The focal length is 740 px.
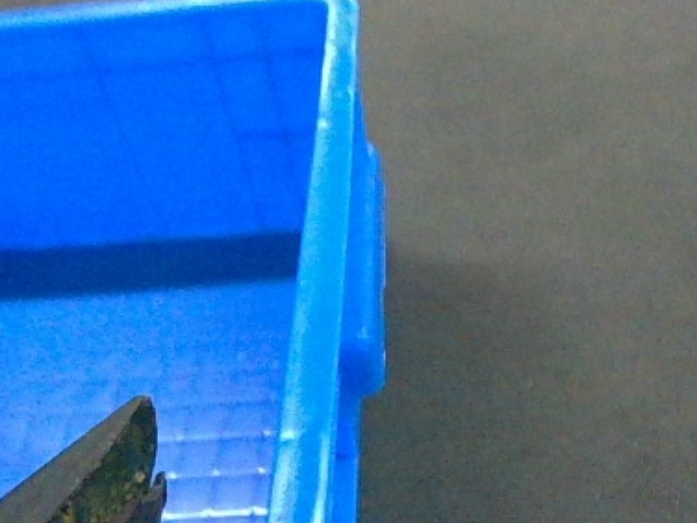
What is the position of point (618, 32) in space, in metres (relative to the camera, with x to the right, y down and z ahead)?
(0.248, -0.211, 0.669)

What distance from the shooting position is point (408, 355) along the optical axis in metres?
0.419

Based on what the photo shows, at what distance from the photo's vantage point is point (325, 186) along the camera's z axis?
268mm

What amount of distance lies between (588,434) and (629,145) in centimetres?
26.0

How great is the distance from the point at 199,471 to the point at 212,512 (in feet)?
0.080

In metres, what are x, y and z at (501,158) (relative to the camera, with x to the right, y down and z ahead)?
(0.113, -0.076, 0.546)

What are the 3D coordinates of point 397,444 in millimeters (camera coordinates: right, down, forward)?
(25, 93, 379)

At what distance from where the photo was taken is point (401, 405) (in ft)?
1.298

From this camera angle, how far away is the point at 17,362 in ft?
1.458

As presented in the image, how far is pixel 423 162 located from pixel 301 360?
0.362 metres

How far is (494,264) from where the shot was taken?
46.4 centimetres

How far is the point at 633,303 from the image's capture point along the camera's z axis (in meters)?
0.426

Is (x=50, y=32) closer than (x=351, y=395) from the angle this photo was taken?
No

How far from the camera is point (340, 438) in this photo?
24.0 centimetres

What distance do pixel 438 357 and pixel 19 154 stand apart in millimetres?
267

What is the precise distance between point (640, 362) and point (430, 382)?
0.114m

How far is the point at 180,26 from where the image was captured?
0.378 m

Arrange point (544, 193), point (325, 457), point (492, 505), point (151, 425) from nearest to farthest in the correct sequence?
point (151, 425), point (325, 457), point (492, 505), point (544, 193)

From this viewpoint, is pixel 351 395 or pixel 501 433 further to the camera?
pixel 501 433

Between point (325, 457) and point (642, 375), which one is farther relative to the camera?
point (642, 375)

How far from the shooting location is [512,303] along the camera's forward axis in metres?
0.439

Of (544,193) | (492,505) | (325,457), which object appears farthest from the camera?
(544,193)

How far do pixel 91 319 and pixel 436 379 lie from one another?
21.0 cm
